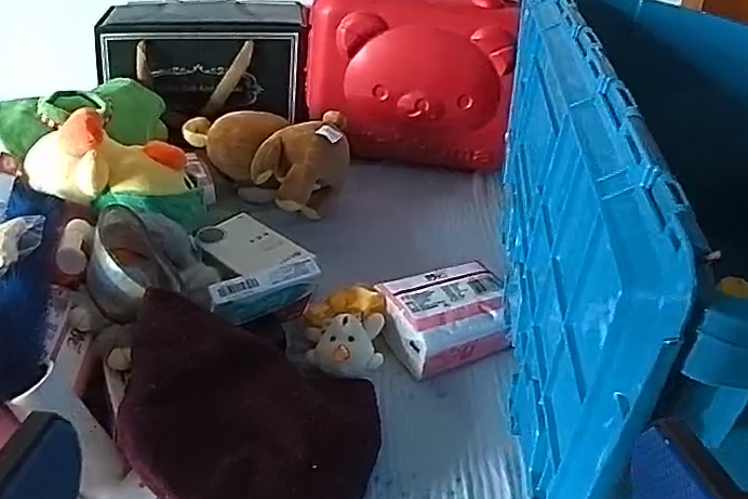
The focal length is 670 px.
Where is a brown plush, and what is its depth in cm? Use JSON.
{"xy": [282, 149], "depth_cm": 72.1}
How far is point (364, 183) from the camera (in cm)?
85.0
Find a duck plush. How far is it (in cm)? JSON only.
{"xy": [104, 160], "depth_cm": 56.8}
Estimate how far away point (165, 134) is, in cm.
79.1
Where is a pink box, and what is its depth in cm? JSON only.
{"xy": [450, 325], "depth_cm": 56.2}
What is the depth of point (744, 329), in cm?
20.7
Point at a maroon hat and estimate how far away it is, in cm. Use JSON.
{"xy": [244, 438], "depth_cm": 43.2}
